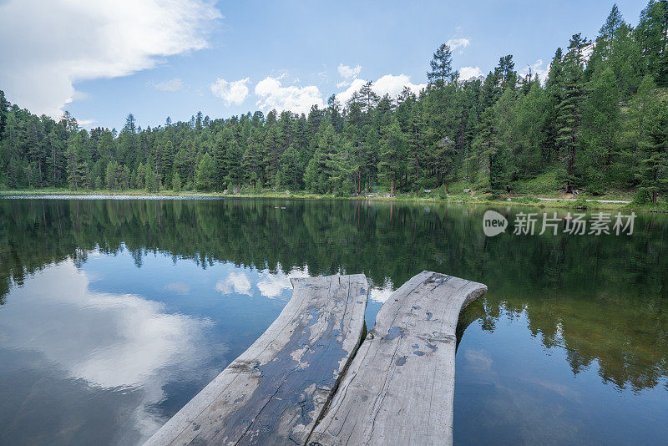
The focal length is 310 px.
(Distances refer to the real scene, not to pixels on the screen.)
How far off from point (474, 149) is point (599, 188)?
19.5 metres

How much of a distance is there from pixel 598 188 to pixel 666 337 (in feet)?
153

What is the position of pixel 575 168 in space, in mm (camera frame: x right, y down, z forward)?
(36574, -8275, 46344)

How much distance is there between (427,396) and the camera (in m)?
3.38

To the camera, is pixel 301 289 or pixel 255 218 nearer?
pixel 301 289

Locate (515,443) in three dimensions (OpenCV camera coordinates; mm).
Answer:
(2095, 2538, 3533)

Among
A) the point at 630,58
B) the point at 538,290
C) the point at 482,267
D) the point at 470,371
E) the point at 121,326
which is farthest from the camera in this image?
the point at 630,58

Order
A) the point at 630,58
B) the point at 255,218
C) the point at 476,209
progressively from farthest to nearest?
the point at 630,58 > the point at 476,209 > the point at 255,218

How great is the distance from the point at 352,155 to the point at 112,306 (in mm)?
63557

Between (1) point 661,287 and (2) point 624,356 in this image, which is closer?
(2) point 624,356

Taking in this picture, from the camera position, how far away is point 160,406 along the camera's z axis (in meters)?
4.07

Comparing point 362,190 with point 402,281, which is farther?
point 362,190

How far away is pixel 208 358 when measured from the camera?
17.0 feet

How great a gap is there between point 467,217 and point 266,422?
29.1 m

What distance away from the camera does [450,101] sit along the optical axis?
74.1 m

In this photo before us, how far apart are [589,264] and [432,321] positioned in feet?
34.0

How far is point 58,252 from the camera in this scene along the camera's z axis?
13.0 meters

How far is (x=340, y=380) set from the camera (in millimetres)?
3783

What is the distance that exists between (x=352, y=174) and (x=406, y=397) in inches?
2599

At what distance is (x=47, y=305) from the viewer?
745 centimetres

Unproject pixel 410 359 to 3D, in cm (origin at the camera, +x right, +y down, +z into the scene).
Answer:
(105, 187, 420)

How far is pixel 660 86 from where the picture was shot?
55.3 metres

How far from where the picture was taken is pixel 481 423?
3850 mm
